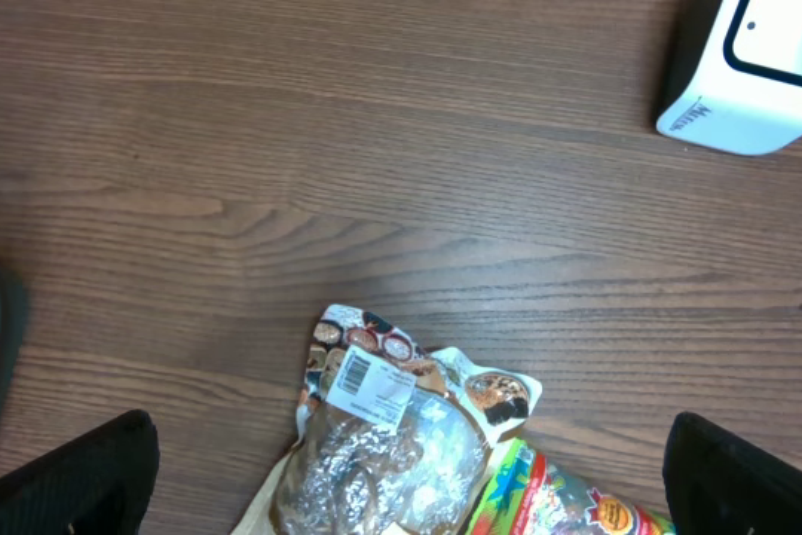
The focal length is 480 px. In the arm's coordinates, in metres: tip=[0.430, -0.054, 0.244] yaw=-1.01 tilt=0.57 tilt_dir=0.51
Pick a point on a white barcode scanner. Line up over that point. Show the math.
White barcode scanner: pixel (767, 51)
Where the gripper would land: (391, 358)
Offset right in the image: about 0.229 m
Offset up in the image: about 0.193 m
Image right, in the arm's axes = (cos(yaw), sin(yaw)) = (cos(-1.01), sin(-1.01)) = (0.532, -0.847)
Image up, in the arm's axes = (-sin(yaw), cos(yaw)) = (0.847, 0.532)
Move = offset right * image right + offset up * image up = 0.229 * (0.532, -0.847) + 0.193 * (0.847, 0.532) = (0.285, -0.091) m
New position = tip + move = (0.430, -0.054) + (0.285, -0.091) = (0.715, -0.145) m
Length of the move = sqrt(0.285^2 + (-0.091)^2) = 0.299 m
Lined up before moving (within 0.02 m)? 0.299 >= 0.02, so no
